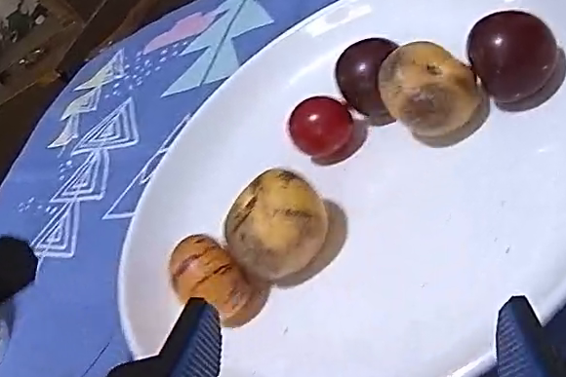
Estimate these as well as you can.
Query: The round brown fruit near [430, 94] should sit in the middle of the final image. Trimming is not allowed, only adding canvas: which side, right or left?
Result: Right.
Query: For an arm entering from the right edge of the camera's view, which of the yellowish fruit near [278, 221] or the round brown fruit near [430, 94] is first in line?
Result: The round brown fruit.
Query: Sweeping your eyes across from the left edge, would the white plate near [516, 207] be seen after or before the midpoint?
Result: After.
